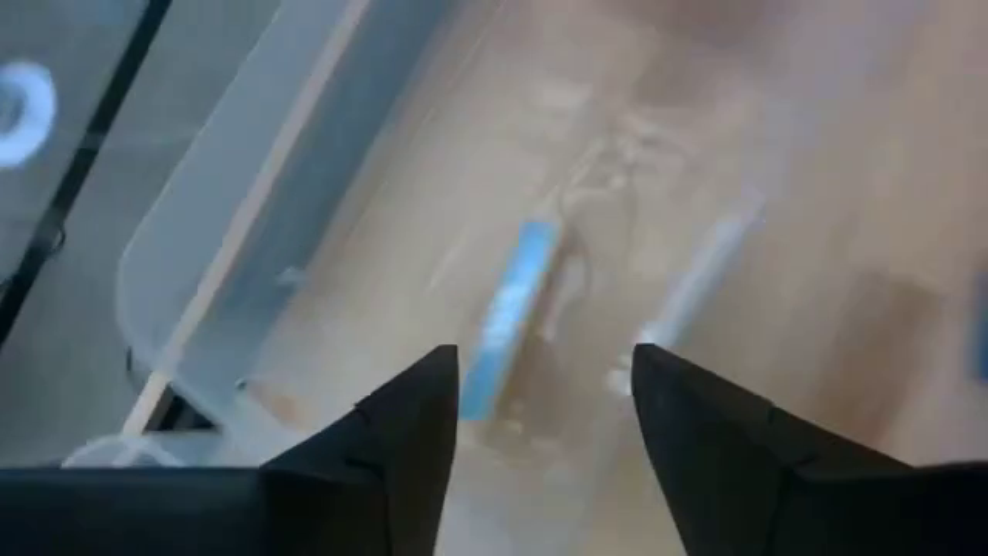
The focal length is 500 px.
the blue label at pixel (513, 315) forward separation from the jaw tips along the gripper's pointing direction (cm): 8.3
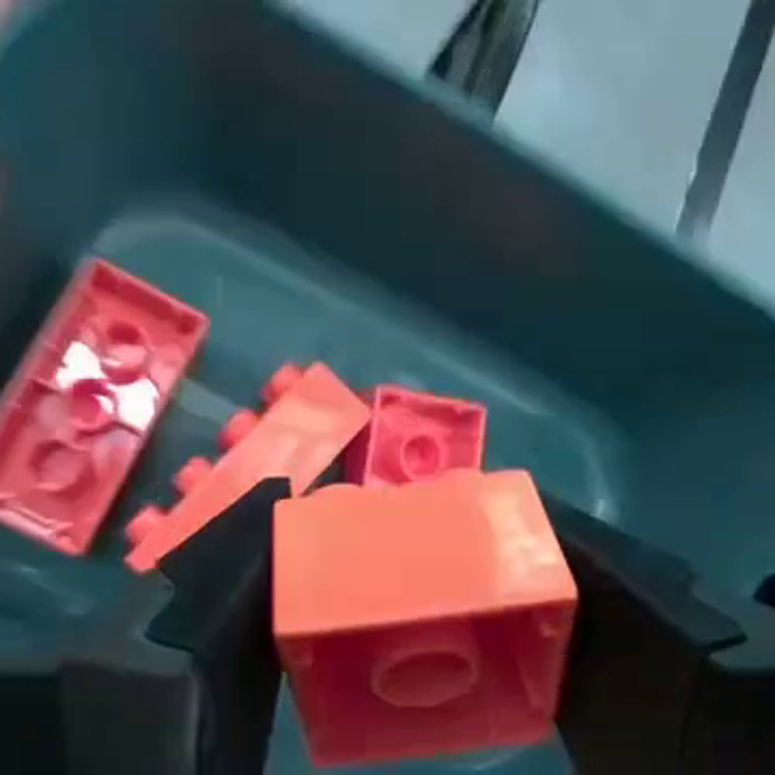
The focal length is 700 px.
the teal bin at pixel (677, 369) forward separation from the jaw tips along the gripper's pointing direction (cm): 10.4
